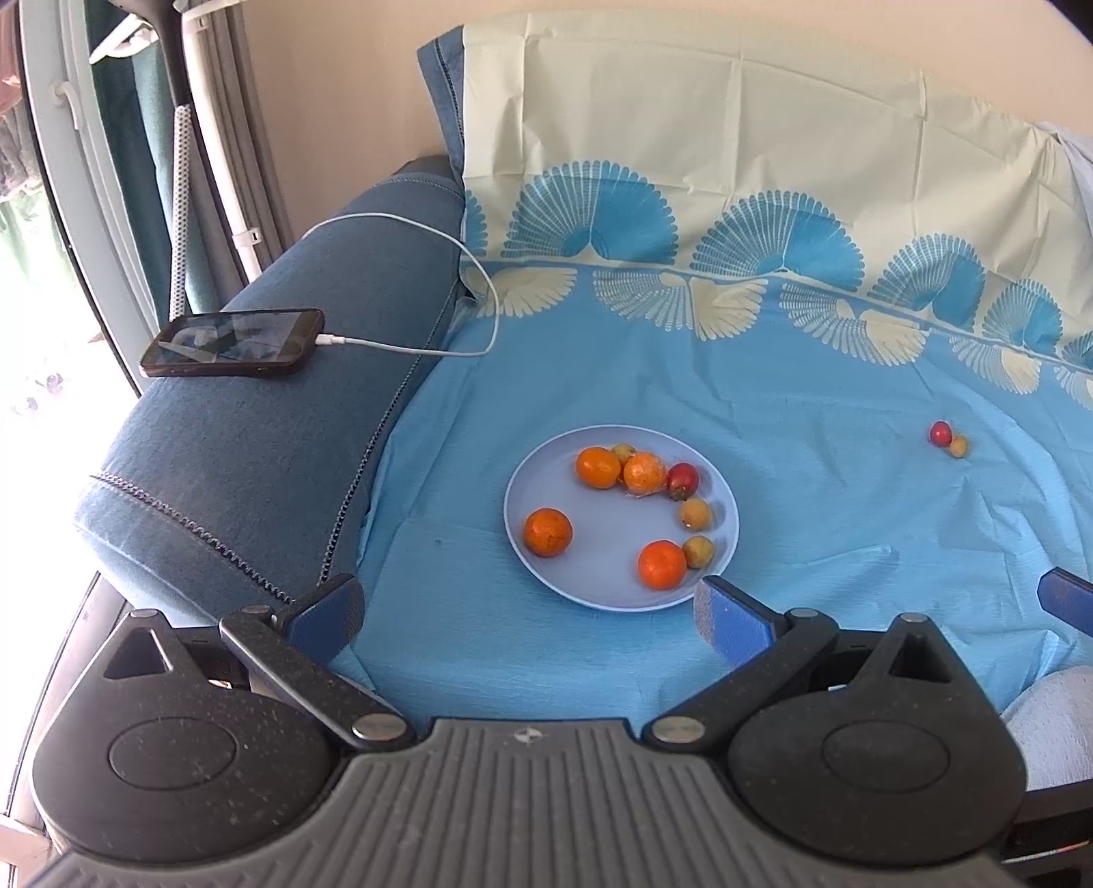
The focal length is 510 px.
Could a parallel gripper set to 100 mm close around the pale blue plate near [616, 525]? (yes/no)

no

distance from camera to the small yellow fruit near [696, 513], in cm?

41.6

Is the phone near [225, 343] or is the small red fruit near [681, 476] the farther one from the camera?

small red fruit

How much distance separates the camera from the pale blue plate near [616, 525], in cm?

43.0

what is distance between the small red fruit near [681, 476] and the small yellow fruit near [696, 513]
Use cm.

4.1

